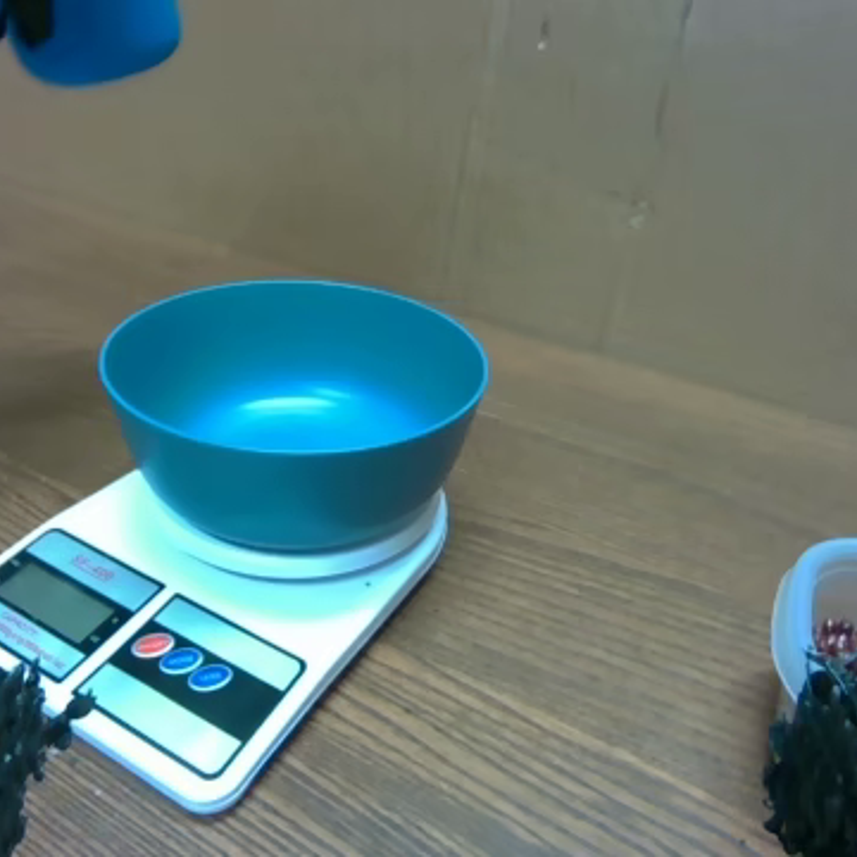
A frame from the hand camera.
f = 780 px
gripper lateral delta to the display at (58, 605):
left by 14.7 centimeters
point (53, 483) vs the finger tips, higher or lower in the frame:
higher
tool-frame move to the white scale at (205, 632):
left by 8.6 centimeters / down by 13.0 centimeters / forward by 17.1 centimeters
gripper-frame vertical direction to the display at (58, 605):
down
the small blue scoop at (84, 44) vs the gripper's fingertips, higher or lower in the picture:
higher
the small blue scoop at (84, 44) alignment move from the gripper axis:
left by 15.3 centimeters / up by 8.4 centimeters
